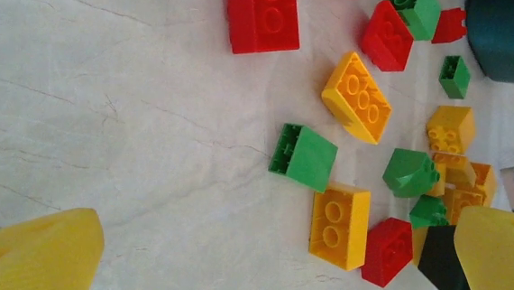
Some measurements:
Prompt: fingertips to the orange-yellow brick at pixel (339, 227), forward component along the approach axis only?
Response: 3.8 inches or so.

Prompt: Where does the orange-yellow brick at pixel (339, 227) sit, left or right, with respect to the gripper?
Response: The answer is right.

